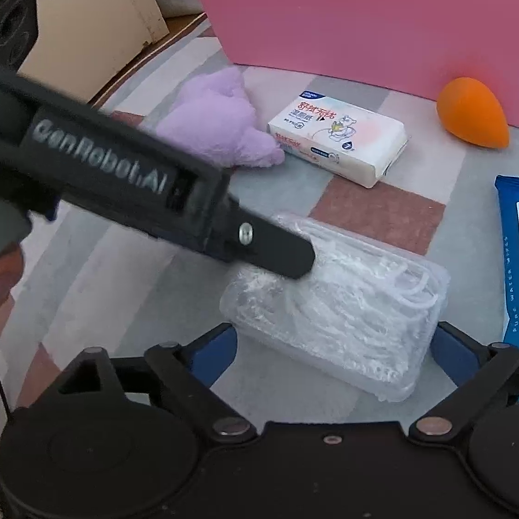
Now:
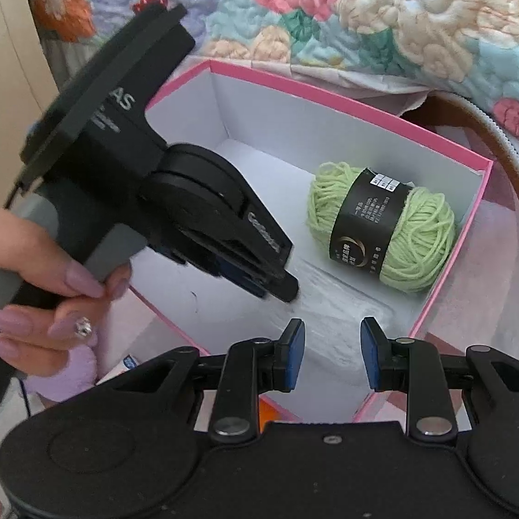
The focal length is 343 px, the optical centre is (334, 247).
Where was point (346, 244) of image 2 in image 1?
out of view
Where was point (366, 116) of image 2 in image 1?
out of view
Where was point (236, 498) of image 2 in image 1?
on the gripper
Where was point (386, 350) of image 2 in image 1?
on the gripper
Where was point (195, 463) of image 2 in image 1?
on the gripper
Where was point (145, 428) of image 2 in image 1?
on the gripper
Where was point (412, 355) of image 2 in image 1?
on the gripper
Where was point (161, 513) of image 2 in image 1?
on the gripper
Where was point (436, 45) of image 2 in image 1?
out of view
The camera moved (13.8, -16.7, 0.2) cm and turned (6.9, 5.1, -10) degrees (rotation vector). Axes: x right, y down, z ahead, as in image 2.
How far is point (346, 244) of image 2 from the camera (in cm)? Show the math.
In image 1: out of view, so can't triangulate
Depth ≈ 24.9 cm
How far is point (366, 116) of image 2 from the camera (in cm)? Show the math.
In image 1: out of view, so can't triangulate
Depth ≈ 24.6 cm
